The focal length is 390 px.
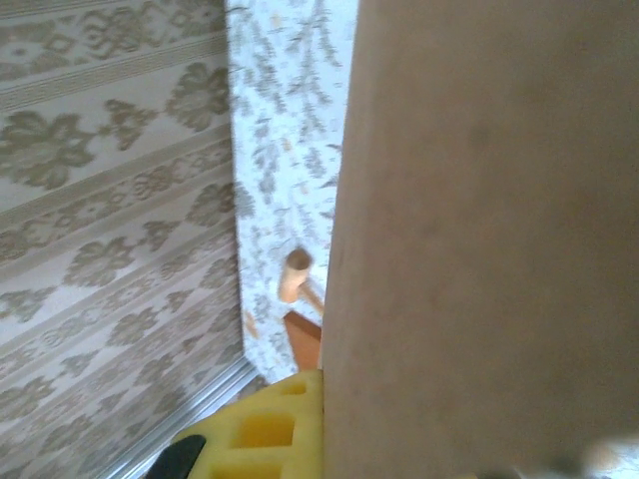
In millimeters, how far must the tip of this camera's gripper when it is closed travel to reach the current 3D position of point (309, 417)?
26

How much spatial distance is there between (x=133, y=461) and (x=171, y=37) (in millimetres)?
727

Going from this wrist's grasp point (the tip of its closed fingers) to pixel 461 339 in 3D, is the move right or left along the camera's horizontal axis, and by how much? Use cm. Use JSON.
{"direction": "right", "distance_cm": 1.7}

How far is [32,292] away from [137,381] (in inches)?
11.42

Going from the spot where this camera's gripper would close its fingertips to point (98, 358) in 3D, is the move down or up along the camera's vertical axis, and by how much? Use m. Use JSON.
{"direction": "down", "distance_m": 0.115}

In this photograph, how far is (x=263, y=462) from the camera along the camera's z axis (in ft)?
0.19

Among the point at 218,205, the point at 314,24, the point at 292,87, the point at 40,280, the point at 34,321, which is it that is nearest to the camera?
the point at 314,24

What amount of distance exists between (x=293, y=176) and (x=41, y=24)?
0.667 ft

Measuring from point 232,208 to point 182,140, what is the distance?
0.450 ft

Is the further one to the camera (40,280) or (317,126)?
(40,280)

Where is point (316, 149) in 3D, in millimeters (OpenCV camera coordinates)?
(-5, -73, 316)

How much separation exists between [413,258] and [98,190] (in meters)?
0.36

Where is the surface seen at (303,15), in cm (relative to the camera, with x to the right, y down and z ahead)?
(-1.3, -14.8, 25.6)

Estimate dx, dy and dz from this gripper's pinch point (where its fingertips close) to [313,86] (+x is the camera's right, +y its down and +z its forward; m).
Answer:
(-0.008, -0.147, 0.190)

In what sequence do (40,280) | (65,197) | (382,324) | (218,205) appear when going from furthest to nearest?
(218,205), (40,280), (65,197), (382,324)

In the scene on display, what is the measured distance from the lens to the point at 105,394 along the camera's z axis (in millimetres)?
548

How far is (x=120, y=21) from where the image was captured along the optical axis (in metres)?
0.27

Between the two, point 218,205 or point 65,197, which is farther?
point 218,205

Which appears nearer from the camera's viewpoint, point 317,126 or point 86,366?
point 317,126

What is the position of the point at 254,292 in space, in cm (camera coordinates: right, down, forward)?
(-10.1, 8.0, 57.8)

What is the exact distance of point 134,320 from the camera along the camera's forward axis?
0.49m

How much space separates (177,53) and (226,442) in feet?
1.08

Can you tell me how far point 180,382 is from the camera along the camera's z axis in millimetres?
705

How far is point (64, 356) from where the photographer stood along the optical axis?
17.27 inches

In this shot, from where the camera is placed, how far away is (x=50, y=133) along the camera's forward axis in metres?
0.28

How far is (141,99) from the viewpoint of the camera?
317mm

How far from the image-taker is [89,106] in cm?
29.0
